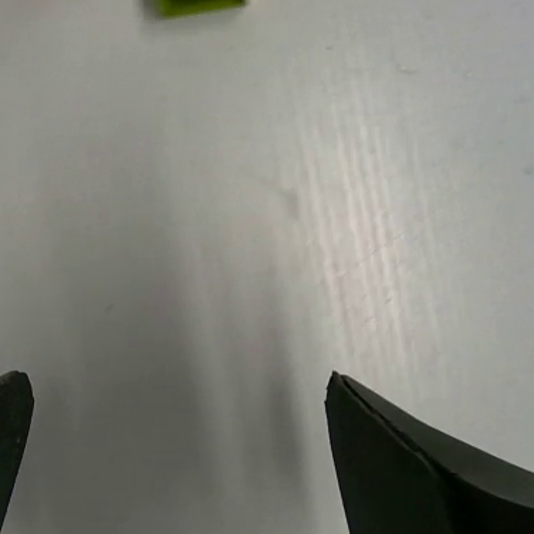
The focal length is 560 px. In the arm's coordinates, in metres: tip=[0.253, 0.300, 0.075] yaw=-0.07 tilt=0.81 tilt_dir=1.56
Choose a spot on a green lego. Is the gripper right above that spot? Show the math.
Green lego: pixel (169, 0)
Going straight down, the gripper lands at: (194, 355)
Gap right in the image: about -0.009 m
Gap up in the image: about 0.126 m
Image right, in the arm's axes = (cos(yaw), sin(yaw)) = (cos(-0.07), sin(-0.07)) = (0.998, -0.070)
Image up, in the arm's axes = (-sin(yaw), cos(yaw)) = (0.070, 0.998)
Move = gap right * image right + gap up * image up = -0.009 * (0.998, -0.070) + 0.126 * (0.070, 0.998) = (0.000, 0.126) m
Goal = tip + move = (0.253, 0.300) + (0.000, 0.126) = (0.253, 0.426) m
Length of the move = sqrt(0.000^2 + 0.126^2) = 0.126 m
Lined up (within 0.02 m)? 0.126 >= 0.02, so no
